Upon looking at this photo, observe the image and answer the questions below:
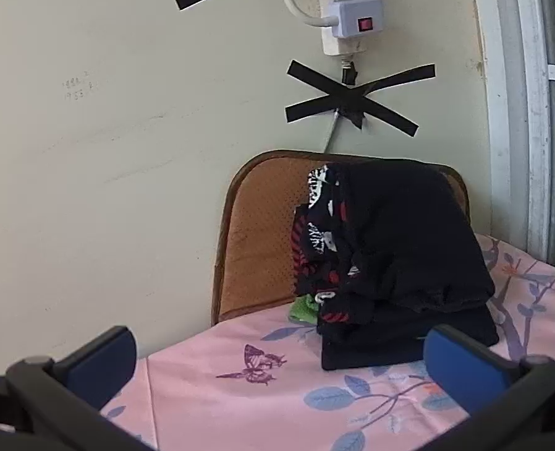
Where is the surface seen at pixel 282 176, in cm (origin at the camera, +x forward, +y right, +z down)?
(54.8, 0.6, -5.8)

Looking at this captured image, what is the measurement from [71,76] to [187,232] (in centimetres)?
22.5

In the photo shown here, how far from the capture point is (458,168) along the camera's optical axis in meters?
0.67

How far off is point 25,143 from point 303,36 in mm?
341

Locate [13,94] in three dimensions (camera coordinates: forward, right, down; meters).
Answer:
(0.419, -0.280, -0.138)

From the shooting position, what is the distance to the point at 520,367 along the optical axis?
0.09 meters

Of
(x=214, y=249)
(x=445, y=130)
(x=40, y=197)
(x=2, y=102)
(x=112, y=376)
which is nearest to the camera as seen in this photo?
(x=112, y=376)

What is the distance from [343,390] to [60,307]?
0.34m

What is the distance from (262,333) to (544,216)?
0.49 m

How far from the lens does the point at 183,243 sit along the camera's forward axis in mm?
545

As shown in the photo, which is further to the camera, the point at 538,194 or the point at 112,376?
the point at 538,194

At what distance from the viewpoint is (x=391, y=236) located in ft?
1.58

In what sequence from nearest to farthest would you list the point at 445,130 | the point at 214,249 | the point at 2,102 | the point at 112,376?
the point at 112,376 → the point at 2,102 → the point at 214,249 → the point at 445,130

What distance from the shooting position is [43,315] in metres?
0.51

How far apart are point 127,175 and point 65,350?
23.8cm

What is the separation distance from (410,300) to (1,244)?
17.69 inches

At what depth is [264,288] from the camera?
0.58m

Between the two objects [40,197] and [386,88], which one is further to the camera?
[386,88]

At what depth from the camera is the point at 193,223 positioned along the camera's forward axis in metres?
0.54

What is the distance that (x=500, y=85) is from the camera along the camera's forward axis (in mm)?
619

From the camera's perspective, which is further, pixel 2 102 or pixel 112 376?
pixel 2 102

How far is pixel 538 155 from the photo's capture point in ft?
2.10

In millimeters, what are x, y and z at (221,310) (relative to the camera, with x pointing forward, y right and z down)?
(581, -71, 109)
